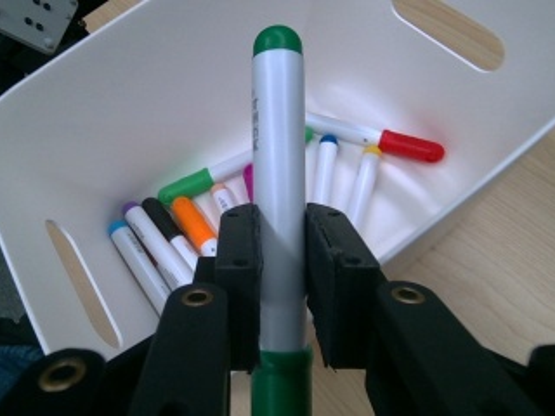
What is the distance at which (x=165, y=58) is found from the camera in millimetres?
224

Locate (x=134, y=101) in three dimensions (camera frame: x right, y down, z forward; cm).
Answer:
(-9.0, -6.7, 23.0)

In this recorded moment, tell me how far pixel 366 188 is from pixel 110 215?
19.1 cm

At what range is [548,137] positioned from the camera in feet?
0.990

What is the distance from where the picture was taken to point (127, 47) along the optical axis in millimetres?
204

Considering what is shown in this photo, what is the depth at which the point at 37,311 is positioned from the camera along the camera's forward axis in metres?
0.135

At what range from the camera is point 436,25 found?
0.359 m

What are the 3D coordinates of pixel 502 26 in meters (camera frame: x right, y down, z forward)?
(0.115, -0.093, 0.202)

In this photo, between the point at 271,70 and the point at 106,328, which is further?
the point at 106,328

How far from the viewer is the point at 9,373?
0.281 m

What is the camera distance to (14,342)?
35.5cm

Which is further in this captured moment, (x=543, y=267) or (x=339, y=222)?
(x=543, y=267)

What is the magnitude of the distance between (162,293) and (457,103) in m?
0.232

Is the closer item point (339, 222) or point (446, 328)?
point (446, 328)

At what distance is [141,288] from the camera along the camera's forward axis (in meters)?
0.257

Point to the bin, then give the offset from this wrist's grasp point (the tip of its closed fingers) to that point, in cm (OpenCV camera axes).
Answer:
(169,78), offset (-7.0, -9.1, 12.3)

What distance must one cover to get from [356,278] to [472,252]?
230mm

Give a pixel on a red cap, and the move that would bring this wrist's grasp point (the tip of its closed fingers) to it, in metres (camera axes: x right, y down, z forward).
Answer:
[410, 146], offset (0.097, -0.054, 0.173)

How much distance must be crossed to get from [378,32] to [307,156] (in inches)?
3.98
